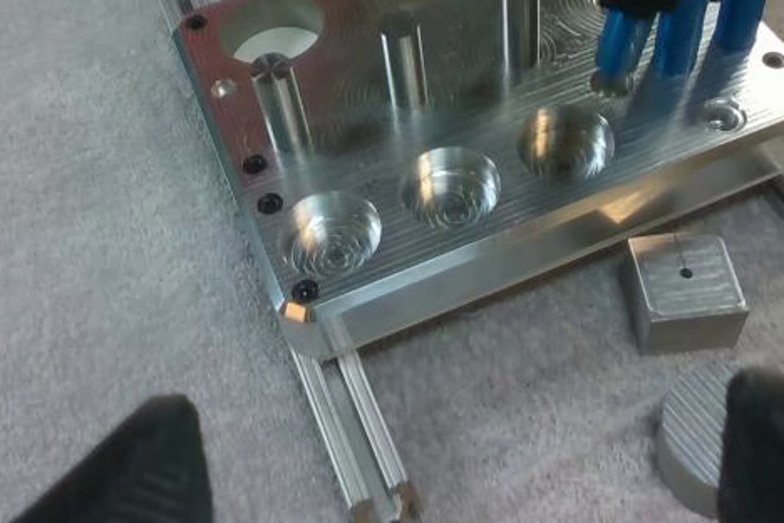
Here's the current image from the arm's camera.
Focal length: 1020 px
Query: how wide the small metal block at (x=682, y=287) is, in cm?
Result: 4 centimetres wide.
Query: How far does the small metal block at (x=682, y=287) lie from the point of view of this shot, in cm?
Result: Its depth is about 41 centimetres.
